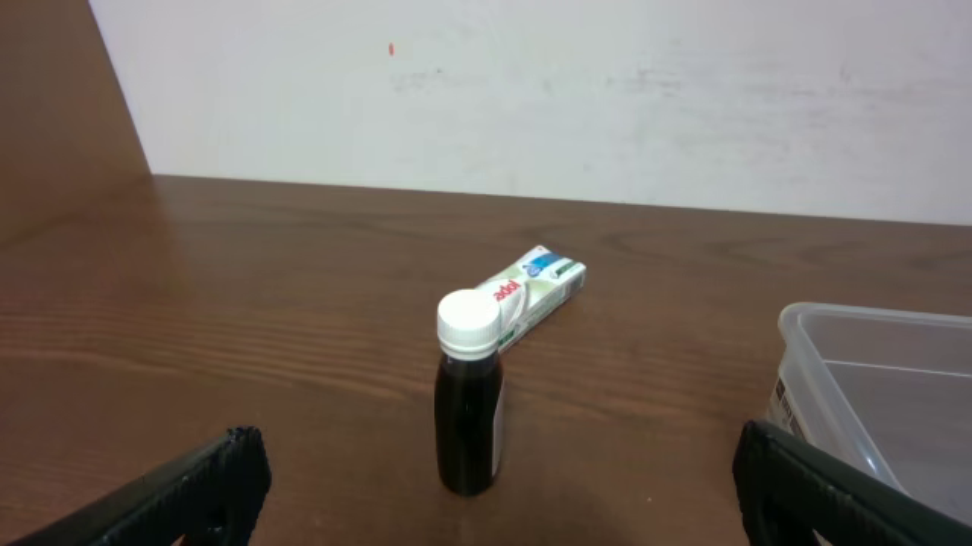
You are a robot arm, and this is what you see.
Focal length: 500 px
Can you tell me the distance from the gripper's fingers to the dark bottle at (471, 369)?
0.139 metres
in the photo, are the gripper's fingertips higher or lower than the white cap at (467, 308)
lower
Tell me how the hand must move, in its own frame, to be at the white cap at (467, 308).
0.010 metres to the left, 0.044 metres down, 0.130 metres forward
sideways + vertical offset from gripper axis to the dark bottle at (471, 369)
0.008 metres to the left, 0.071 metres down
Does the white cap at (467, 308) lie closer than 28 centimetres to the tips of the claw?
yes
